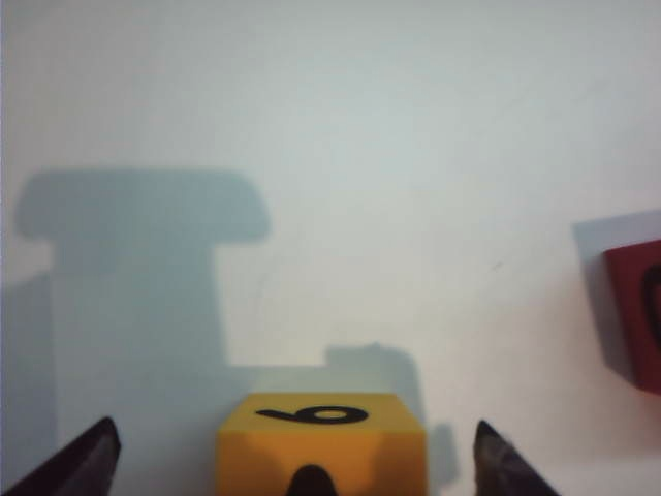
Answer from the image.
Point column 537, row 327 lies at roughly 16.7 centimeters from the camera.
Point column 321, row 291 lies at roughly 16.7 centimeters from the camera.
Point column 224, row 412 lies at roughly 16.0 centimeters from the camera.
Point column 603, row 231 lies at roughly 17.3 centimeters from the camera.
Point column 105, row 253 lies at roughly 16.7 centimeters from the camera.
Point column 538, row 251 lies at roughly 17.1 centimeters from the camera.
